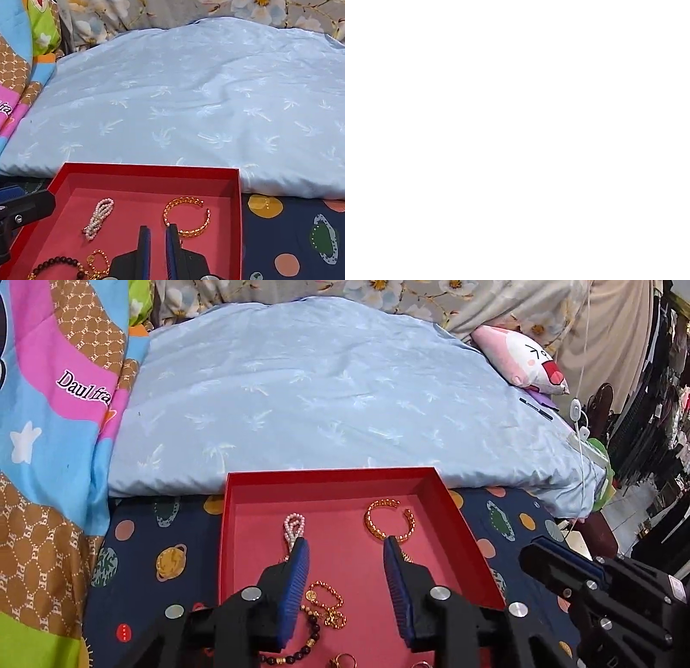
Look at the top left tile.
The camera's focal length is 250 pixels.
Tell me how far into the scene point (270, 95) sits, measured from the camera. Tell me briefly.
Close to 49.5 cm.
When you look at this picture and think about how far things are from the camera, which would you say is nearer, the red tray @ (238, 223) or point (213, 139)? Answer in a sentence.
The red tray @ (238, 223) is in front.
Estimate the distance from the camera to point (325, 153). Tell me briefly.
Looks like 33.5 cm.
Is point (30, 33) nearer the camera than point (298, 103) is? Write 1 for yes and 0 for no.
0
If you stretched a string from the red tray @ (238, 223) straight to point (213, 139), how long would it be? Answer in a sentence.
I get 16.0 cm.
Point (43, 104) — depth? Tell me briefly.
Around 54.0 cm.
